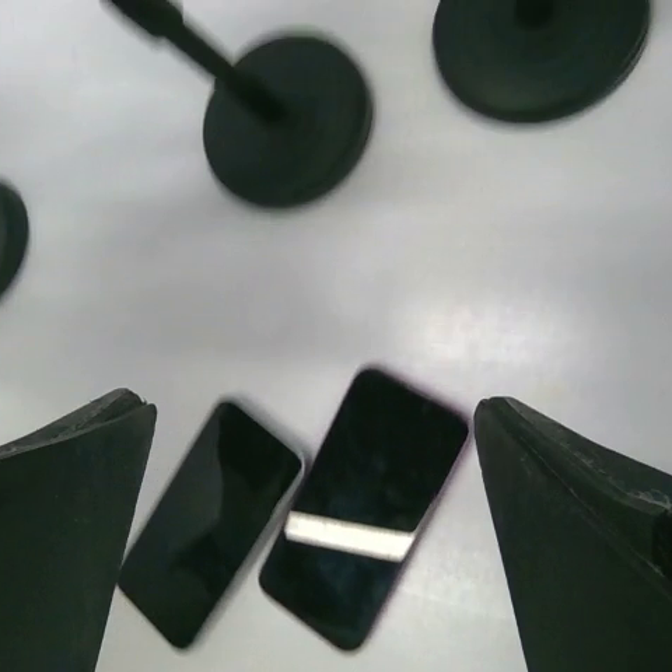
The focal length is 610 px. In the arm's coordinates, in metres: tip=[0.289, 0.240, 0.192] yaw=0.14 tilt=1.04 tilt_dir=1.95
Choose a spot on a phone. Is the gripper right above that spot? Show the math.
Phone: at (394, 441)
Spot straight below the gripper: (446, 408)
Gap right in the picture ≈ -0.028 m
Gap up in the picture ≈ -0.017 m
Picture right, in the arm's axes = (cos(yaw), sin(yaw)) = (cos(0.14), sin(0.14)) = (0.990, 0.140)
Picture up, in the arm's axes = (-sin(yaw), cos(yaw)) = (-0.140, 0.990)
Move = gap right × picture right + gap up × picture up = -0.028 × (0.990, 0.140) + (-0.017) × (-0.140, 0.990) = (-0.025, -0.021) m
New position = tip + move = (0.289, 0.240) + (-0.025, -0.021) = (0.264, 0.219) m
Length of the move = √((-0.025)² + (-0.021)²) = 0.033 m
Lined up (within 0.02 m)? 0.033 ≥ 0.02, so no
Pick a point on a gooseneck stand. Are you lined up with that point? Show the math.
Gooseneck stand: at (534, 56)
Spot straight below the gripper: (446, 408)
Gap right in the picture ≈ 0.050 m
Gap up in the picture ≈ 0.185 m
Picture right, in the arm's axes = (cos(yaw), sin(yaw)) = (cos(0.14), sin(0.14)) = (0.990, 0.140)
Picture up, in the arm's axes = (-sin(yaw), cos(yaw)) = (-0.140, 0.990)
Move = gap right × picture right + gap up × picture up = 0.050 × (0.990, 0.140) + 0.185 × (-0.140, 0.990) = (0.024, 0.190) m
New position = tip + move = (0.289, 0.240) + (0.024, 0.190) = (0.313, 0.430) m
Length of the move = √(0.024² + 0.190²) = 0.192 m
Lined up (within 0.02 m)? 0.192 ≥ 0.02, so no
